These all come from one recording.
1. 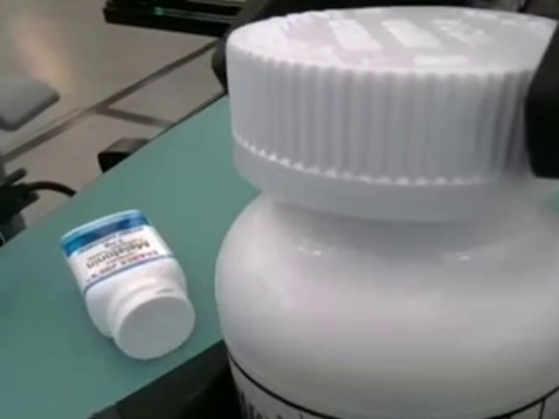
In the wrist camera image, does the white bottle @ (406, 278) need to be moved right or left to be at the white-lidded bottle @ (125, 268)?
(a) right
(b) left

b

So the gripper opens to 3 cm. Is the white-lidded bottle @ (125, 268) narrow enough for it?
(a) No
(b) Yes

a

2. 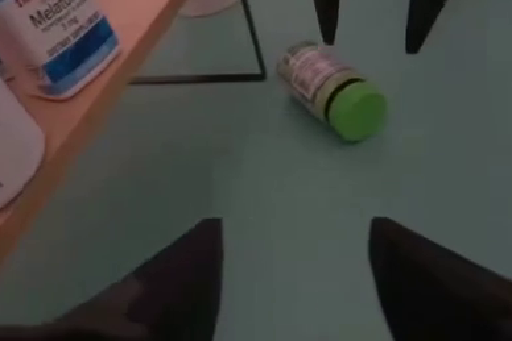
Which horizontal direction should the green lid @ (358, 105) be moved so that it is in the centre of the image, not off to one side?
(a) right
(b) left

b

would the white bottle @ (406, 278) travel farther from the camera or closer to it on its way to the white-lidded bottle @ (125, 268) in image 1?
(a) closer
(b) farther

b

